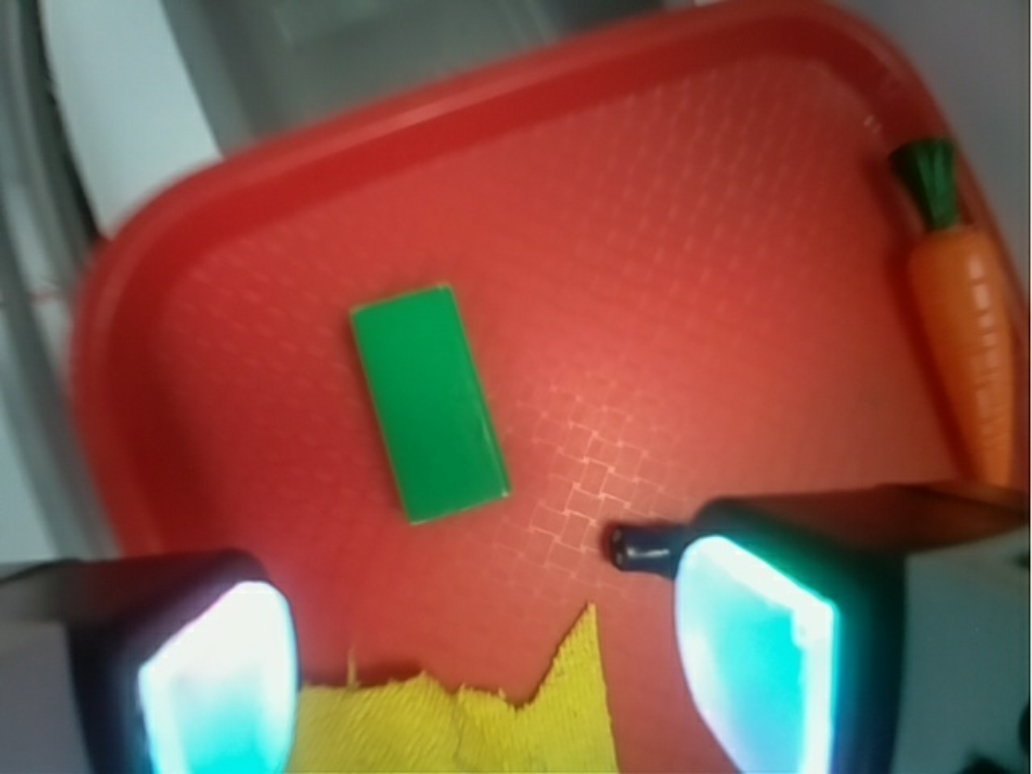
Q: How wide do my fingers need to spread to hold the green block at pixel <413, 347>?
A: 29 millimetres
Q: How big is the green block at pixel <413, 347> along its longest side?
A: 59 millimetres
